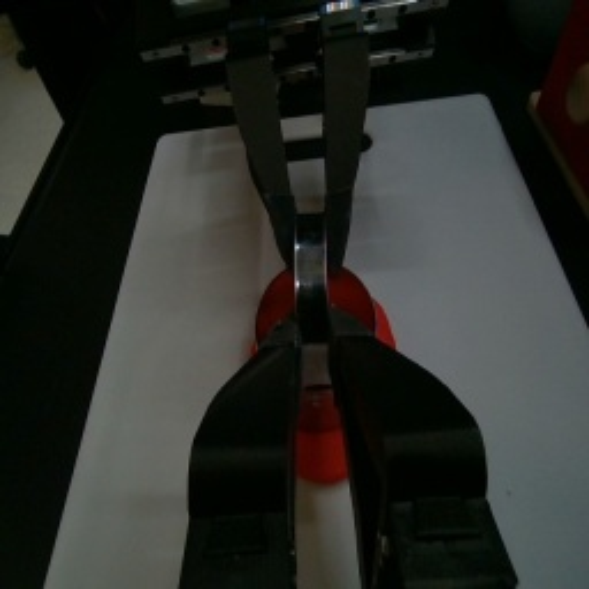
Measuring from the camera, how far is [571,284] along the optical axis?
0.692 ft

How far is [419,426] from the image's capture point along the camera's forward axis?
2.91 inches

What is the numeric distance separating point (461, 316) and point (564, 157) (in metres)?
0.131

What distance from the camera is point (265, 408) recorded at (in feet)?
0.275

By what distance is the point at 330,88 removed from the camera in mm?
178

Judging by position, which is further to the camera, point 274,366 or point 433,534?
point 274,366

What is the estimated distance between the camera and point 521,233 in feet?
0.765

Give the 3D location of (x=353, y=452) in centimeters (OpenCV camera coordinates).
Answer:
(1.9, 3.7, 11.2)

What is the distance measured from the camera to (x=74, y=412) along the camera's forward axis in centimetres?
21.2

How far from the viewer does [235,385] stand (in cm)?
9.4

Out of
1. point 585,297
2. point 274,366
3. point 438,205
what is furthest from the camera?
point 438,205

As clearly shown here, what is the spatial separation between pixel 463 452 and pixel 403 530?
1.6 cm

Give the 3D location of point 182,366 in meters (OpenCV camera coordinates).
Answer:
(-0.066, 0.033, 0.218)

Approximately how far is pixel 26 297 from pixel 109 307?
70 mm

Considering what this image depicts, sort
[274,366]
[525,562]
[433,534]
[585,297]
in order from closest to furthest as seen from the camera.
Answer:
[433,534], [274,366], [525,562], [585,297]

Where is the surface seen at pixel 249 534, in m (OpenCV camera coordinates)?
(-0.008, 0.034, 0.068)

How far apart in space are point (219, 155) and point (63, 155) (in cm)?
16.2

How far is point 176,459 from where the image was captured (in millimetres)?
191

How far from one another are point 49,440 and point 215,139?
21.8 centimetres

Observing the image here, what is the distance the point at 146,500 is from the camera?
18.3cm

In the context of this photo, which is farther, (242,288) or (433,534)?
(242,288)

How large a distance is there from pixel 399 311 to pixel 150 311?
162 millimetres

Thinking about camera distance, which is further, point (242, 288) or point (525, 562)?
point (242, 288)
